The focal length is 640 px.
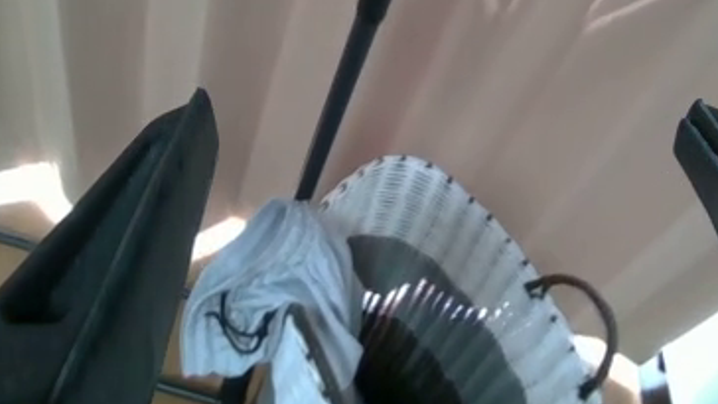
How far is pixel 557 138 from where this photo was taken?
2.985 feet

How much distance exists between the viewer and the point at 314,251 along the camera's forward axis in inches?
25.35

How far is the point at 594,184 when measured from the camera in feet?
3.21

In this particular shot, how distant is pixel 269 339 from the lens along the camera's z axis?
0.69m

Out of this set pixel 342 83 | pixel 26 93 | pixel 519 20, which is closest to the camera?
pixel 342 83

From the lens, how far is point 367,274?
103.1 centimetres

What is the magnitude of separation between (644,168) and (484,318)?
1.068ft

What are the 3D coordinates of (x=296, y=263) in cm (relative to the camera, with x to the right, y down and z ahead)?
(-5.8, 5.8, 63.8)

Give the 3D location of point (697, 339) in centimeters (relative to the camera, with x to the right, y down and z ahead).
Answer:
(67.0, 27.3, 125.5)

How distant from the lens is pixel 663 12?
72.1 cm

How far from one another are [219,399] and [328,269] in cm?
51.9

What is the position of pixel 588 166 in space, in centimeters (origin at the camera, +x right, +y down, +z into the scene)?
(34.5, -5.2, 94.7)

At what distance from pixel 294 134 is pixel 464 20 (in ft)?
1.12

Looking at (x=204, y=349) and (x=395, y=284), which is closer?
(x=204, y=349)

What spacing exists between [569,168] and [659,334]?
1.741 ft

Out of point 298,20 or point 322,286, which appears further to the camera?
point 298,20

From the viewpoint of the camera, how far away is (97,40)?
90.3cm

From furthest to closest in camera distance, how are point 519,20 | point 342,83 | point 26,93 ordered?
point 26,93, point 519,20, point 342,83

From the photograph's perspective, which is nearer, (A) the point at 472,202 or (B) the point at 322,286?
(B) the point at 322,286

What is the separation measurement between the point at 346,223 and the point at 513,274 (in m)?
0.23

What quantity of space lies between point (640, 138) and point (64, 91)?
32.98 inches

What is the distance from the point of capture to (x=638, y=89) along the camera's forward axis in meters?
0.82

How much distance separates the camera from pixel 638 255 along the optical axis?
1.10 m
